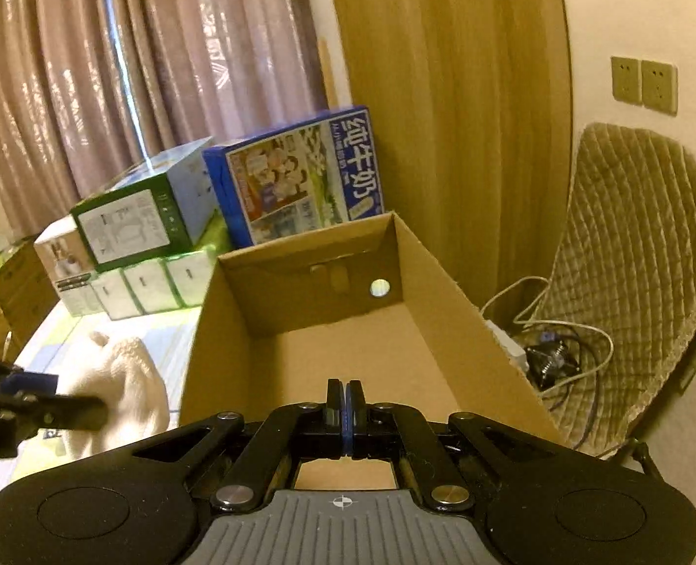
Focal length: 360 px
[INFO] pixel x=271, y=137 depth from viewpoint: 51 centimetres
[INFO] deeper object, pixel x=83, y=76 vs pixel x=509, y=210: pixel x=83, y=76
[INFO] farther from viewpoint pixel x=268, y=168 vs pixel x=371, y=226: pixel x=268, y=168
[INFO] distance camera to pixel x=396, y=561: 4 centimetres
